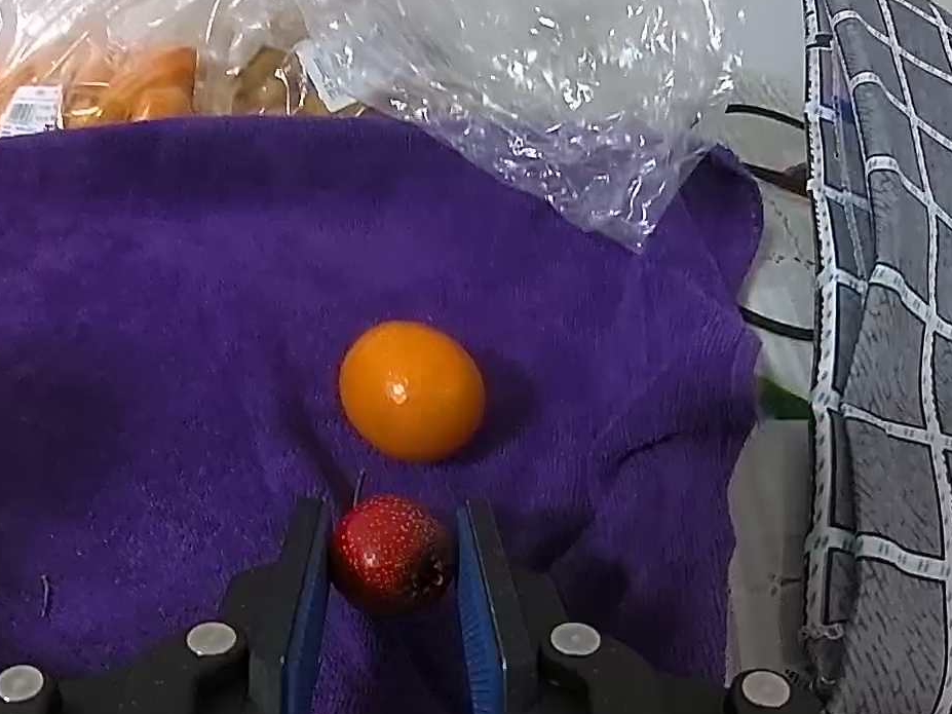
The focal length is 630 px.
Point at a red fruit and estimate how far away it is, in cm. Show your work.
Position in the image: (391, 552)
Endpoints: (347, 513), (433, 600)
Span in pixels = √((433 − 347)² + (600 − 513)²) = 122 px
Actual span ≈ 2.2 cm
Depth = focal length × actual span ÷ span in pixels = 630 × 2.2 ÷ 122 = 11.4 cm
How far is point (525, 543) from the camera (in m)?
0.137
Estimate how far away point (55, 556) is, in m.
0.142
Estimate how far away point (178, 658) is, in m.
0.072
